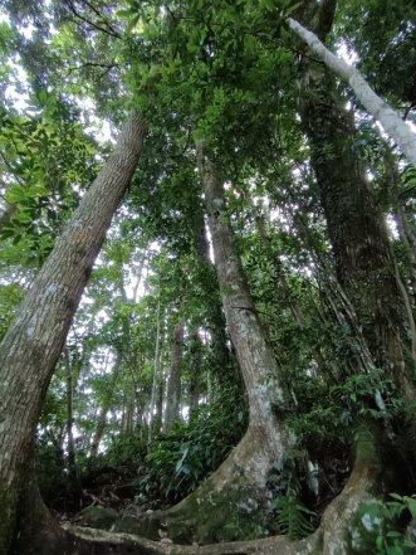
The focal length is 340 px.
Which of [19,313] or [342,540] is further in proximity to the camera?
[19,313]

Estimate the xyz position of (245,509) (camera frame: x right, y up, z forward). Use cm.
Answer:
(37, -226, 326)

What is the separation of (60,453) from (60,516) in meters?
0.86

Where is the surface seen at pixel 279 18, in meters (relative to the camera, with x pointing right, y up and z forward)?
(0.76, 2.74, 3.63)

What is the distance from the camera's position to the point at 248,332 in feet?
14.9

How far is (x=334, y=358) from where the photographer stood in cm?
366

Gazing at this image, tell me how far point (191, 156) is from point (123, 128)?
5.68 ft

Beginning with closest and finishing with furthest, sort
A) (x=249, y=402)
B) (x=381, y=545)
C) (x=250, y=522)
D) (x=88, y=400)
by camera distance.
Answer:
(x=381, y=545) < (x=250, y=522) < (x=249, y=402) < (x=88, y=400)

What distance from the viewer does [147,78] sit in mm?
4875

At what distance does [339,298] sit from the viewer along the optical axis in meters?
3.64

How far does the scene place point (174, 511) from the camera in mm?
3435

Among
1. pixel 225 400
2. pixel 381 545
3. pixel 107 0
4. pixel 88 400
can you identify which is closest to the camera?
pixel 381 545

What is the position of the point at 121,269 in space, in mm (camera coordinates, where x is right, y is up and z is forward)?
(-2866, 239, 11095)

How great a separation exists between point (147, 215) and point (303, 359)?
4.81 meters

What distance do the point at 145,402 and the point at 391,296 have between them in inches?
402

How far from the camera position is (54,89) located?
7.20m

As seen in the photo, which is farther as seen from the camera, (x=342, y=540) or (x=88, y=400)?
(x=88, y=400)

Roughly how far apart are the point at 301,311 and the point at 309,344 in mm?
563

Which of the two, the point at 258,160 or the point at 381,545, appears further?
the point at 258,160

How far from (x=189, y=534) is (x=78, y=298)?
266cm

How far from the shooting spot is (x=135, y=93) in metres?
5.11

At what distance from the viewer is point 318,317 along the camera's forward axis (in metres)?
4.00

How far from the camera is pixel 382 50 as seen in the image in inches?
155
